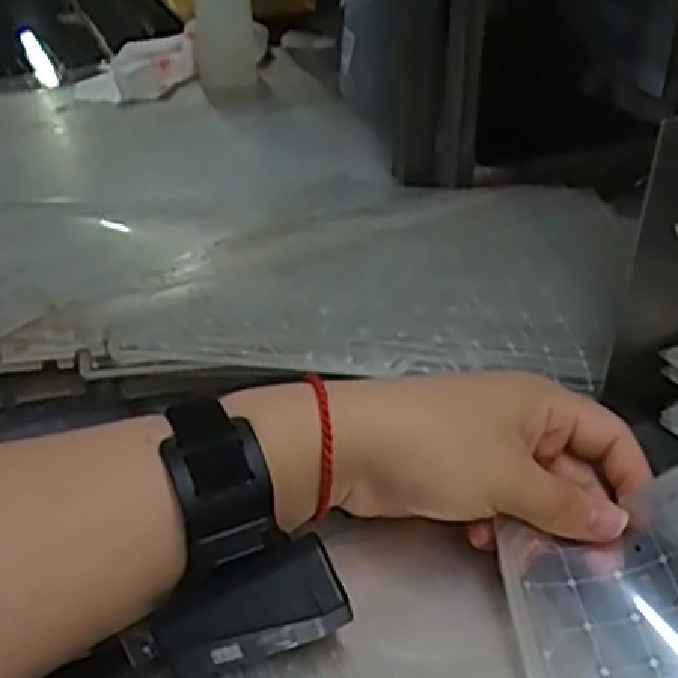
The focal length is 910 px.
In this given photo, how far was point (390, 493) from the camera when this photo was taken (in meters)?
0.373

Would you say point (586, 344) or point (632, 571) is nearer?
point (632, 571)

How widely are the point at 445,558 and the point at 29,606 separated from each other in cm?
17.5

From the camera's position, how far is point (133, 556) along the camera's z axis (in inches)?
13.50

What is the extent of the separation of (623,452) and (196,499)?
0.590ft

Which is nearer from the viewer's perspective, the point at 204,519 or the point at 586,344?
the point at 204,519

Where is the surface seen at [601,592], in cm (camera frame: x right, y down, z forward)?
(10.5, 10.2, 36.7)

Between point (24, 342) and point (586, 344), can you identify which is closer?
point (24, 342)

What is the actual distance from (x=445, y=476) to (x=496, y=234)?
0.212 metres

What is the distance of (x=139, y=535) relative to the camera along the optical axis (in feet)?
1.120

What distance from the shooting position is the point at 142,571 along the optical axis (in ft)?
1.138

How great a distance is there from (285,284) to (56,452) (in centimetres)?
16.3

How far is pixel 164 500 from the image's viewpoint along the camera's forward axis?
1.130ft

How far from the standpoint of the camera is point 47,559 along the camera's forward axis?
32.9 centimetres

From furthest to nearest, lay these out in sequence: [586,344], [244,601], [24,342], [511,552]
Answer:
[586,344] > [24,342] > [511,552] > [244,601]

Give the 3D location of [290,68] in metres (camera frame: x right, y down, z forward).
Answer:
(-0.054, -0.295, 1.002)

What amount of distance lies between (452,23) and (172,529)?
39.9 centimetres

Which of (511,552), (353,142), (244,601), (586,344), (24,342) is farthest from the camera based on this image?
(353,142)

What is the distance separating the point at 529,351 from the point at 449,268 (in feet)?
0.213

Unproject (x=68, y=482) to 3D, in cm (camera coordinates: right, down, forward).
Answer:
(-9.9, 5.3, 33.2)

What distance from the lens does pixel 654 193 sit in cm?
39.5

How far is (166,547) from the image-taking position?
1.142ft

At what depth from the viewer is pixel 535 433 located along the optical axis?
38.0 centimetres
